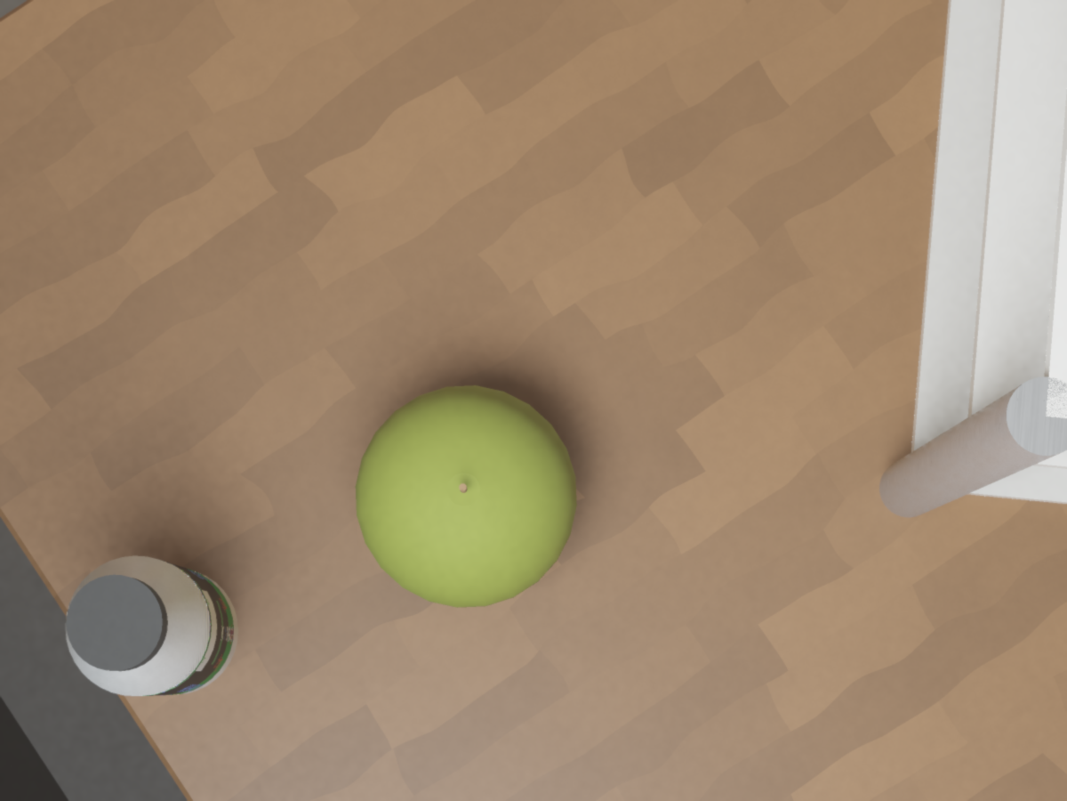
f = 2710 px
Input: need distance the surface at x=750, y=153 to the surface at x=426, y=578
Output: 206 mm
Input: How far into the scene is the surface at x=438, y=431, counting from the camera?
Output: 927 mm
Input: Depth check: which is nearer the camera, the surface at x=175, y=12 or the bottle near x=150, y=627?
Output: The bottle near x=150, y=627
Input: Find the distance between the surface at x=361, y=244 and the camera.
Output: 1001 mm
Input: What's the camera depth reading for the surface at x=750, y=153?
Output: 1005 mm
